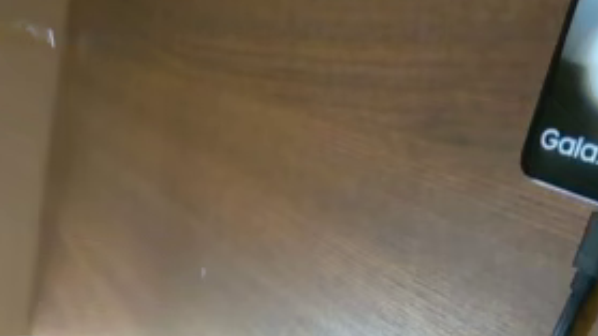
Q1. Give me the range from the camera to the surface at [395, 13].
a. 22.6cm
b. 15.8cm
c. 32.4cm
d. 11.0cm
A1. c

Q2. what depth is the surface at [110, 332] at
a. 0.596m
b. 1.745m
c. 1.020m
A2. a

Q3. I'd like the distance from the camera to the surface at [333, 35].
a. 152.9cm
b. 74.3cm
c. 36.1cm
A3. c

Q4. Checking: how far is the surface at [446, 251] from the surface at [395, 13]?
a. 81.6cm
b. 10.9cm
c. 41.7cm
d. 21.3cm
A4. b

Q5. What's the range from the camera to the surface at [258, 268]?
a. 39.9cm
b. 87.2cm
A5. a

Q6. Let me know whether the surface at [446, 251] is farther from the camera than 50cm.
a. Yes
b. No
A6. b

